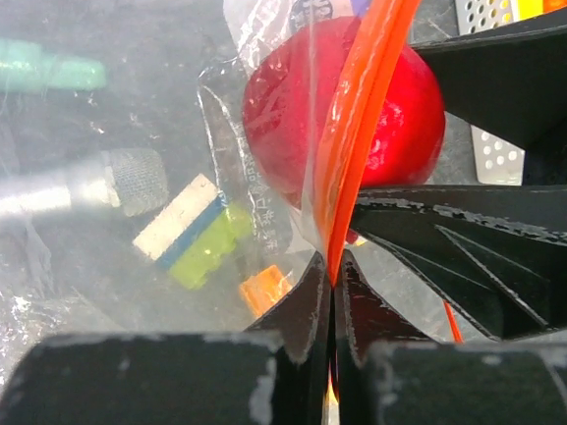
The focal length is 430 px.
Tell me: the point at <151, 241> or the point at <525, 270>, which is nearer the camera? point at <525, 270>
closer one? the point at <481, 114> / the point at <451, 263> point at <451, 263>
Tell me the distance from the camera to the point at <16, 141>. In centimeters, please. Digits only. 30.1
